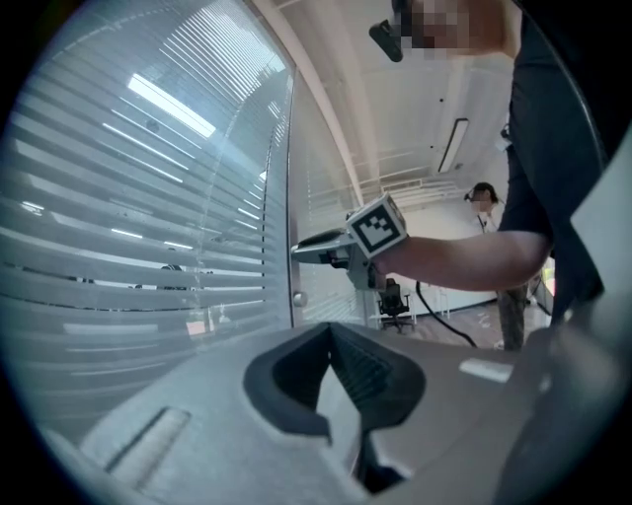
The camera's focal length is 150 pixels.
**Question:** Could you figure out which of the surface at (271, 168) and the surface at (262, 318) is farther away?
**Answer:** the surface at (271, 168)

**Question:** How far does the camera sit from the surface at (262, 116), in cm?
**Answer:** 29.2 cm

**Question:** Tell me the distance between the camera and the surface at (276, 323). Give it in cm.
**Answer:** 25.3 cm

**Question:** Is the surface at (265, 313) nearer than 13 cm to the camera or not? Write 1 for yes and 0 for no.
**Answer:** 0

